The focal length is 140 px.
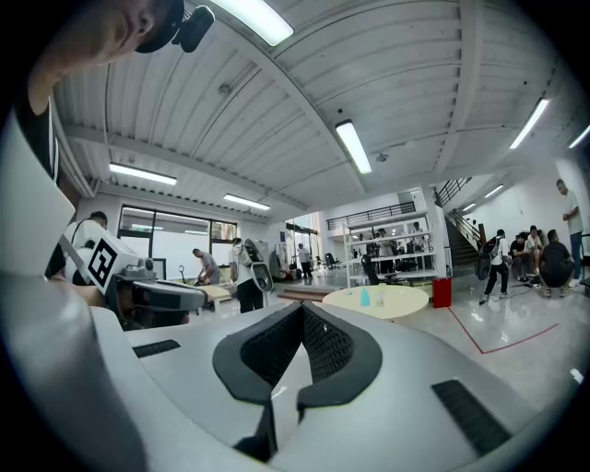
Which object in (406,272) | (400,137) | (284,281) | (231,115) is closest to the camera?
(231,115)

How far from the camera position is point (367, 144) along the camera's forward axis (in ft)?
6.28

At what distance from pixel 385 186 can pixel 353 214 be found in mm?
5203

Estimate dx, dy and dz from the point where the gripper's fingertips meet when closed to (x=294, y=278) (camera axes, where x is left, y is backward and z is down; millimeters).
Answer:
(267, -5594, 1765)

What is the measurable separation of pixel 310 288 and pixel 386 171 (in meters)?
3.77

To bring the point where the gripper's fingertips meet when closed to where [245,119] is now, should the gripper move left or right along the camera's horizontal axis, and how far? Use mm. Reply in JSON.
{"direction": "left", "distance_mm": 683}

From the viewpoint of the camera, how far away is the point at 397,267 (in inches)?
121.79

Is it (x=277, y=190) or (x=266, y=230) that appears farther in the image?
(x=266, y=230)

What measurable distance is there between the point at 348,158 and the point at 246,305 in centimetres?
270.3

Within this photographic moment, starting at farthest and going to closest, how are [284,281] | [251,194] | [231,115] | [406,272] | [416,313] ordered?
[284,281]
[251,194]
[406,272]
[231,115]
[416,313]

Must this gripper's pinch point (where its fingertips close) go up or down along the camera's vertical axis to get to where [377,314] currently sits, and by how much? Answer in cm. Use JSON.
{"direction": "down", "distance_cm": 49.4}

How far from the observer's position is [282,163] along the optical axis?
2.36m

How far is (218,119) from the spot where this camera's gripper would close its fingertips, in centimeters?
216.6

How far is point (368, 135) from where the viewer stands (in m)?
1.72

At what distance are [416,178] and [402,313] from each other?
3399 mm

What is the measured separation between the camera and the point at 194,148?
164.6 centimetres

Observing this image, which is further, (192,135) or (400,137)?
(400,137)

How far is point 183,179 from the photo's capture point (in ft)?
7.68

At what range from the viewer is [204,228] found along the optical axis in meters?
3.94

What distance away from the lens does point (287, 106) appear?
1272mm

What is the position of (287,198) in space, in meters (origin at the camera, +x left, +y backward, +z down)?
(0.385, -3.780, -1.025)

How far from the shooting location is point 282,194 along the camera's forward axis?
11.720ft

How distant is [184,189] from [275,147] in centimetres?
254.1

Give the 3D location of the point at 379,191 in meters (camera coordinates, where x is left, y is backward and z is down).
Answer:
(-2.012, -3.232, -1.142)

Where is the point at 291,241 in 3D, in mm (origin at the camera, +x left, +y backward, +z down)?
(417, -6244, 289)

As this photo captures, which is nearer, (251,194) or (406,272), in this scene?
(406,272)

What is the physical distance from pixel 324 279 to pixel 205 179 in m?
4.95
